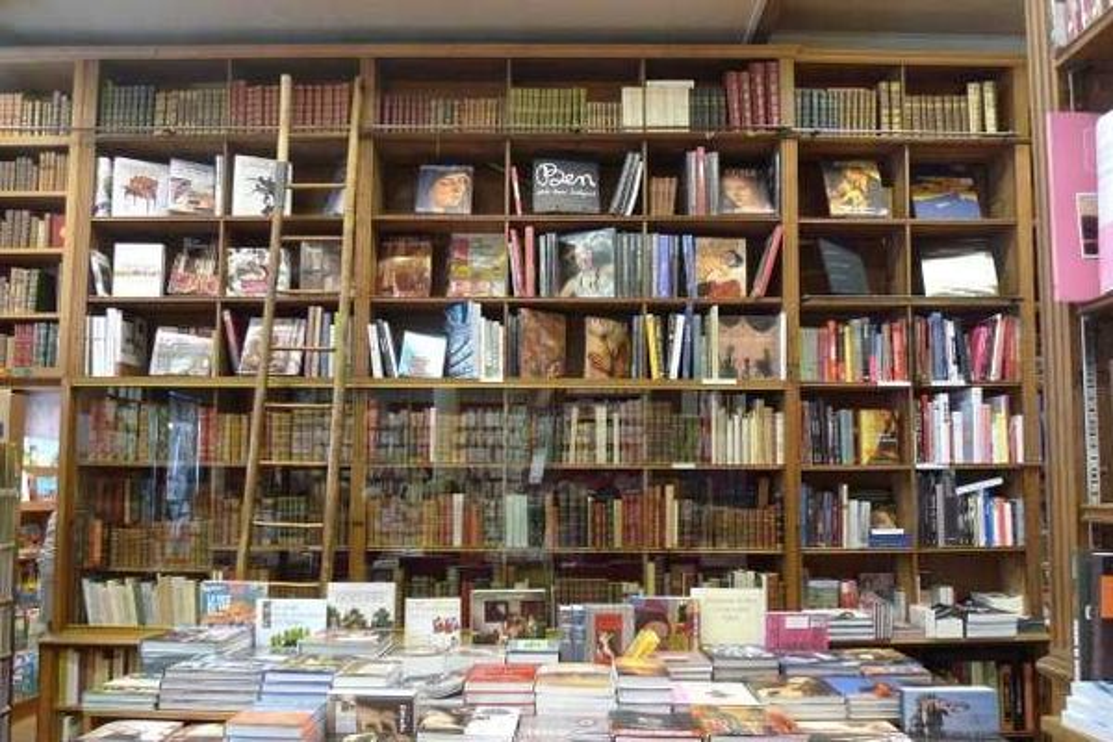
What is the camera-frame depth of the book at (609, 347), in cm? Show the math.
Opposite edges: (606, 317), (606, 379)
True span parallel to the image plane: about 30.2 cm
Apparent span = 379 - 317 = 62 px
Focal length: about 990 px
Depth = focal length * true span / apparent span = 990 * 30.2 / 62 = 482.2 cm
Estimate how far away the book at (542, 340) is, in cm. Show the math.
Opposite edges: (542, 311), (542, 380)
True span parallel to the image plane: about 33.6 cm
Apparent span = 380 - 311 = 69 px
Depth = focal length * true span / apparent span = 990 * 33.6 / 69 = 482.1 cm
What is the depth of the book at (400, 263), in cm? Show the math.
Opposite edges: (404, 237), (404, 297)
True span parallel to the image plane: about 29.9 cm
Apparent span = 297 - 237 = 60 px
Depth = focal length * true span / apparent span = 990 * 29.9 / 60 = 493.4 cm
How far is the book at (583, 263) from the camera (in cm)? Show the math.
Opposite edges: (587, 230), (587, 297)
True span parallel to the image plane: about 32.7 cm
Apparent span = 297 - 230 = 67 px
Depth = focal length * true span / apparent span = 990 * 32.7 / 67 = 483.2 cm
